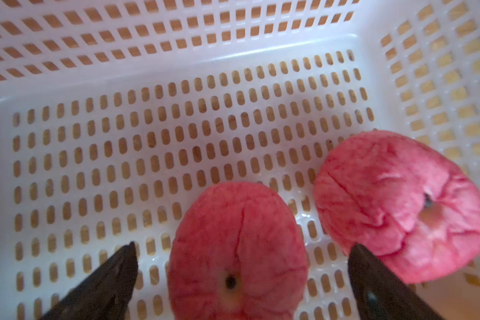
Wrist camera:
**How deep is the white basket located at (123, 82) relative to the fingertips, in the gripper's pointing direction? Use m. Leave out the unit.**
0.097

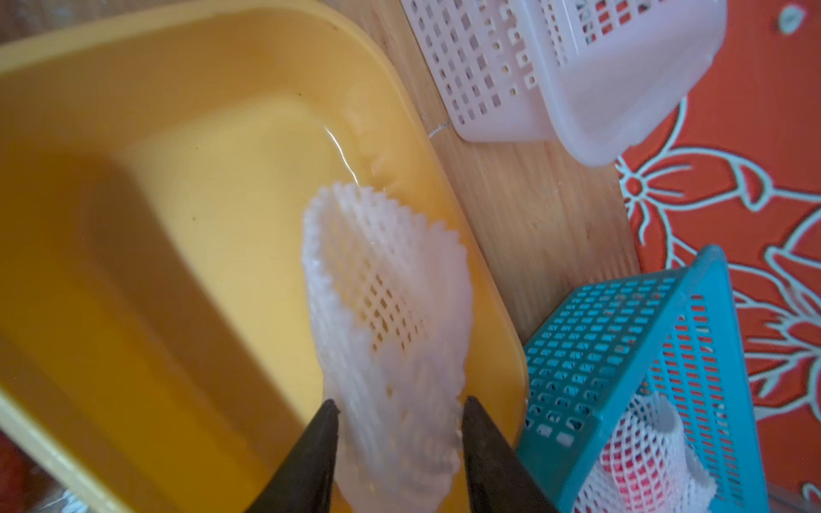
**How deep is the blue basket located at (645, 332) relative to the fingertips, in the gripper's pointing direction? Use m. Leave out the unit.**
0.077

